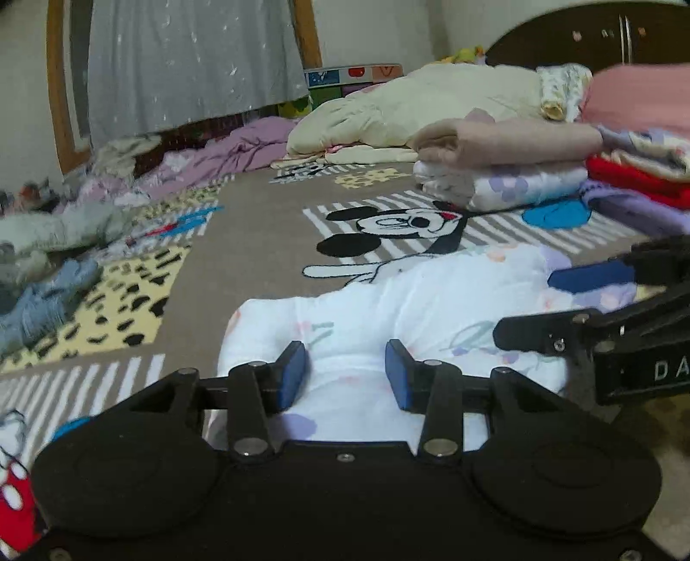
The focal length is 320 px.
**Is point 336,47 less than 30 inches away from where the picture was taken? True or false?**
False

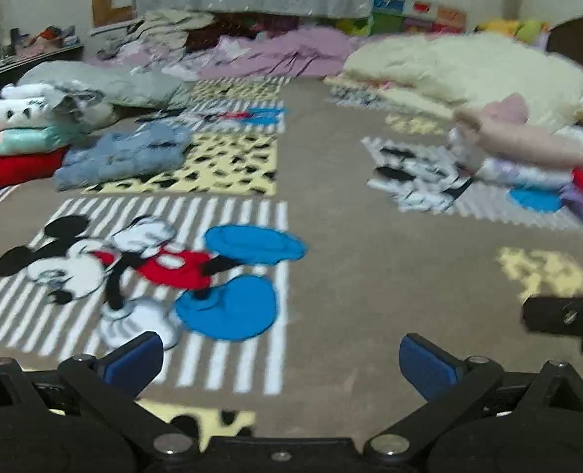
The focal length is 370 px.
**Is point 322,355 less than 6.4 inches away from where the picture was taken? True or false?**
False

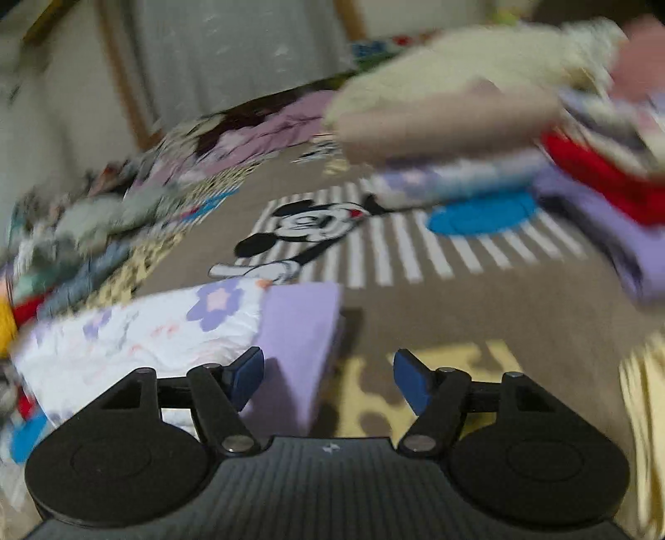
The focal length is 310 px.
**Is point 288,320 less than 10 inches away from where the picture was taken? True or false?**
True

